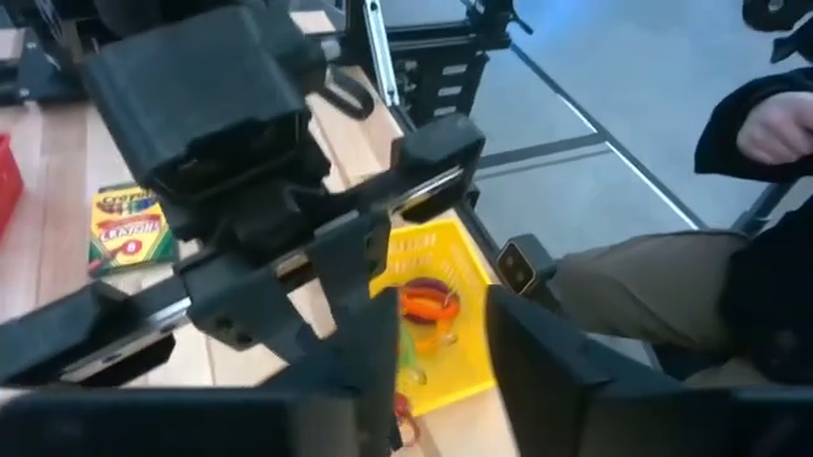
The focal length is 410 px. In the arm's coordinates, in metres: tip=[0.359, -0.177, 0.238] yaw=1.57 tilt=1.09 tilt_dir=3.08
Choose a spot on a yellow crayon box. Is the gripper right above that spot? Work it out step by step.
Yellow crayon box: at (131, 235)
Going straight down, the gripper lands: below the picture
Offset right in the picture ~ -0.252 m
Offset up in the picture ~ 0.198 m
Picture right, in the arm's axes = (cos(yaw), sin(yaw)) = (cos(1.57), sin(1.57)) = (0.001, 1.000)
Picture up, in the arm's axes = (-sin(yaw), cos(yaw)) = (-1.000, 0.001)
Move = offset right * picture right + offset up * picture up = -0.252 * (0.001, 1.000) + 0.198 * (-1.000, 0.001) = (-0.198, -0.252) m
Target = tip + move = (0.359, -0.177) + (-0.198, -0.252) = (0.161, -0.429) m
Distance to move = sqrt((-0.198)**2 + (-0.252)**2) = 0.320 m
Lined up (within 0.02 m)? 0.320 >= 0.02, so no
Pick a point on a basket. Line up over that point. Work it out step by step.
Basket: at (433, 251)
Going straight down, the gripper lands: below the picture
Offset right in the picture ~ 0.035 m
Offset up in the picture ~ 0.196 m
Picture right, in the arm's axes = (cos(yaw), sin(yaw)) = (cos(1.57), sin(1.57)) = (0.001, 1.000)
Picture up, in the arm's axes = (-sin(yaw), cos(yaw)) = (-1.000, 0.001)
Move = offset right * picture right + offset up * picture up = 0.035 * (0.001, 1.000) + 0.196 * (-1.000, 0.001) = (-0.196, 0.035) m
Target = tip + move = (0.359, -0.177) + (-0.196, 0.035) = (0.163, -0.142) m
Distance to move = sqrt((-0.196)**2 + 0.035**2) = 0.199 m
Already lined up (within 0.02 m)? 0.199 >= 0.02, so no
